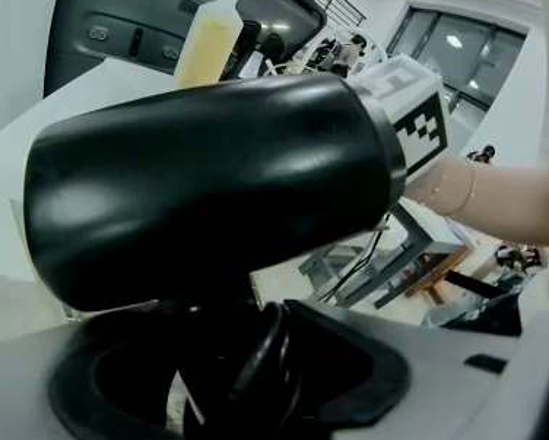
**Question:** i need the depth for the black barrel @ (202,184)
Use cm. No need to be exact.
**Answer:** 5

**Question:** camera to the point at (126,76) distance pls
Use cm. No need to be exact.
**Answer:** 36

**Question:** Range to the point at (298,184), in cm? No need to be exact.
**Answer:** 5

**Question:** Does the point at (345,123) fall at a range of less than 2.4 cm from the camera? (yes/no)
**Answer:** no

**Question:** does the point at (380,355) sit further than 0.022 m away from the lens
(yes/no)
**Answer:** yes

